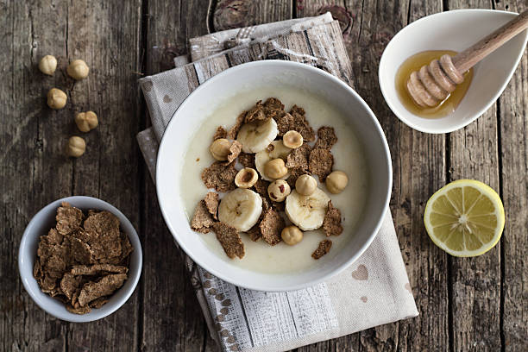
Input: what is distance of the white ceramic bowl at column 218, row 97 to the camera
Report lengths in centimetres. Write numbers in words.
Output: Forty-nine centimetres.
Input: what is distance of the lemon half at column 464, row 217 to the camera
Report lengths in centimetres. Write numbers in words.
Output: Fifty-three centimetres.
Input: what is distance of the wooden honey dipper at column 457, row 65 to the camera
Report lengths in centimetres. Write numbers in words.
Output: Fifty-two centimetres.
